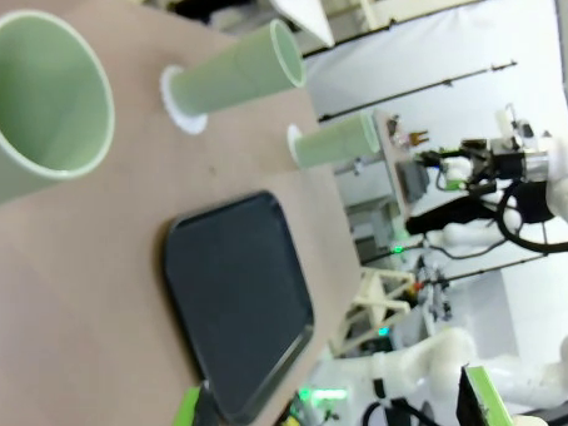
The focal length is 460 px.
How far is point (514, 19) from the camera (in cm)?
239.8
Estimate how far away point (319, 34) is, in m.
1.457
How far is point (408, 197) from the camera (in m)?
2.259
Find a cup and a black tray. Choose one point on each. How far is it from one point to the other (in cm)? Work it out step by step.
Cup: at (21, 122), depth ~ 23.5 cm
Black tray: at (230, 263), depth ~ 60.5 cm
Gap across the image ~ 13.8 cm
Depth gap = 60.5 - 23.5 = 37.0 cm
Distance = sqrt(gap across the image**2 + depth gap**2) = sqrt(13.8**2 + 37.0**2) = 39.5 cm
